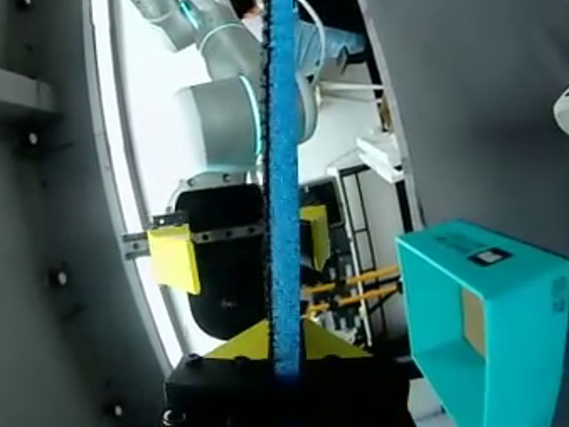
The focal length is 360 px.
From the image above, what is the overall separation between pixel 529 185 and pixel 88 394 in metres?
3.591

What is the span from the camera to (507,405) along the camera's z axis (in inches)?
14.19

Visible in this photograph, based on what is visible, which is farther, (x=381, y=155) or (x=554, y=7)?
(x=381, y=155)

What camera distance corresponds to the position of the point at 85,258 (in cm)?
296.8

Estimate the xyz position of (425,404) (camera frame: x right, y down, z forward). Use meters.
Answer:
(1.254, 1.760, 2.720)

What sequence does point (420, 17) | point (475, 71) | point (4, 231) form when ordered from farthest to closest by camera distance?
point (4, 231)
point (420, 17)
point (475, 71)

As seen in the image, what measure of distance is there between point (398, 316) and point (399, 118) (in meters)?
2.763

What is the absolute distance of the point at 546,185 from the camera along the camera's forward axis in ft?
1.204

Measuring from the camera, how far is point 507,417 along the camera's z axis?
36.4 cm

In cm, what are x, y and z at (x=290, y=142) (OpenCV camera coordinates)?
(0.1, -1.6, 7.8)

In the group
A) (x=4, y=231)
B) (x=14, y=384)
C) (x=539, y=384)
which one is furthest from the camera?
(x=4, y=231)

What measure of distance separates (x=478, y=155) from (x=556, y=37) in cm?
28.2

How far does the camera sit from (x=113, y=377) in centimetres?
312.5

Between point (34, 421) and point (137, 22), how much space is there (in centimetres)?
369.7

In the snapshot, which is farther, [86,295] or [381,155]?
[86,295]

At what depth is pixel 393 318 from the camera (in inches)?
126.38

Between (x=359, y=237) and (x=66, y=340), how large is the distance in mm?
2858

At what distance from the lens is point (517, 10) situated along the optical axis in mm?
312

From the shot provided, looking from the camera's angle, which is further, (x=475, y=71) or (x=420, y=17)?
(x=420, y=17)

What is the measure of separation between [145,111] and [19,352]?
2.421m

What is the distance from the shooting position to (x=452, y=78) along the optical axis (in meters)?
0.545

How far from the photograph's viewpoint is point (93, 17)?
2669 millimetres

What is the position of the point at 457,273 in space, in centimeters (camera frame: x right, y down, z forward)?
(23.2, 8.4, 43.7)
